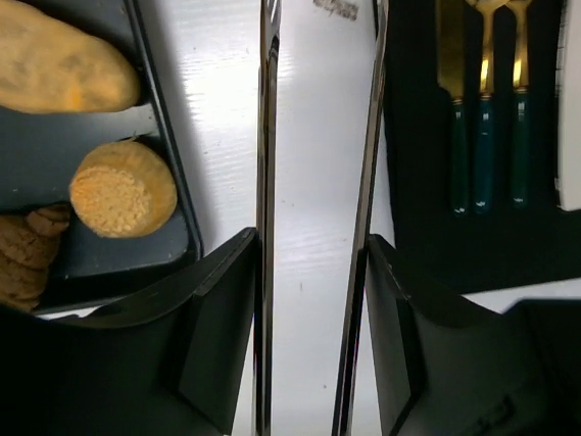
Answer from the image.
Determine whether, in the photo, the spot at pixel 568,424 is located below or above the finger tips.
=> Below
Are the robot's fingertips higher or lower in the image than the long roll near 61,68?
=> Lower
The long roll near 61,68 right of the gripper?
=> Nope
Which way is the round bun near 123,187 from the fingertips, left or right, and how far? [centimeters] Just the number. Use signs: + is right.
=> -12.0
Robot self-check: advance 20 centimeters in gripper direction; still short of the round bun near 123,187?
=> Nope
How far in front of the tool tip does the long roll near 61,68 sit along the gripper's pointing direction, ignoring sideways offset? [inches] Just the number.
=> 4.6
